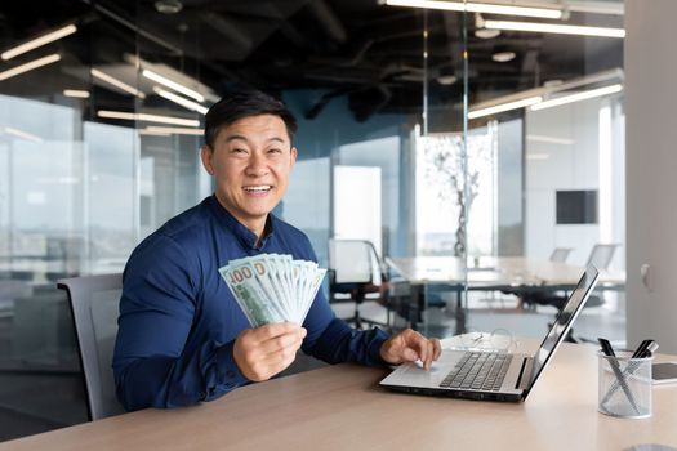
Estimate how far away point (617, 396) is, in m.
1.189
